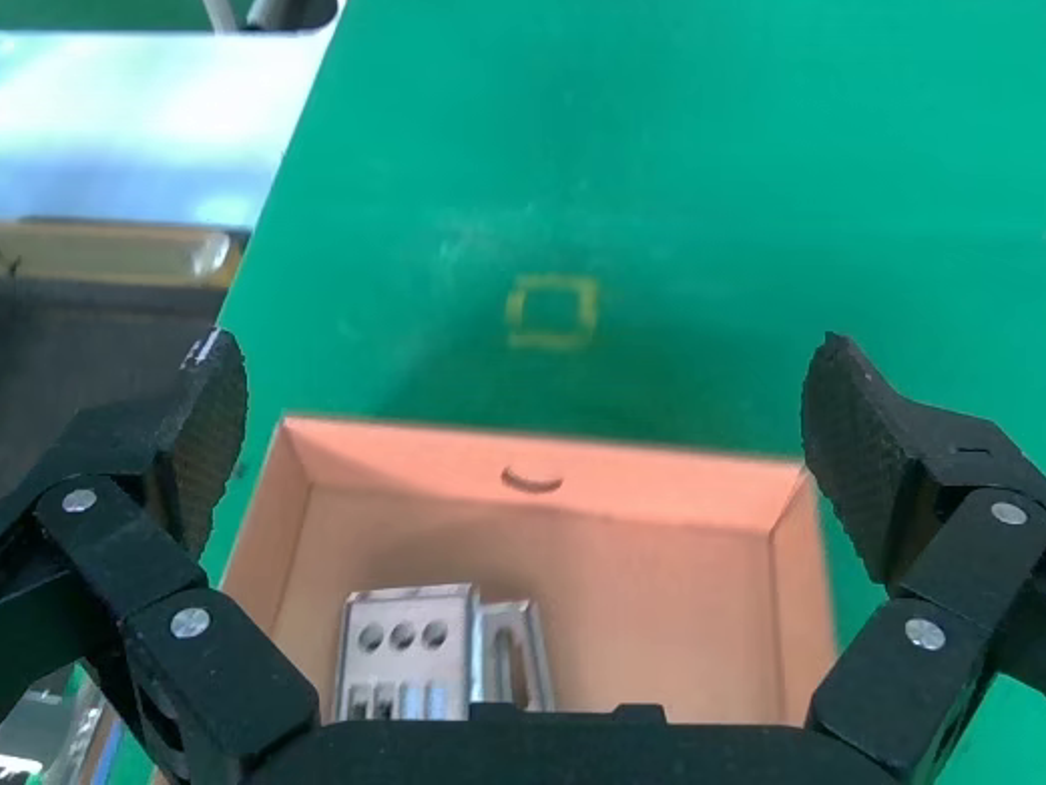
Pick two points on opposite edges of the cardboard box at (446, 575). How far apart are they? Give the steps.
Real span: about 18.9 cm
Endpoints: (231, 559), (830, 605)
Apparent span = sqrt((830 - 231)^2 + (605 - 559)^2) = 601 px
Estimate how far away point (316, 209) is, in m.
0.424
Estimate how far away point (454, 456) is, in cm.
30.8
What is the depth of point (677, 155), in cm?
43.2
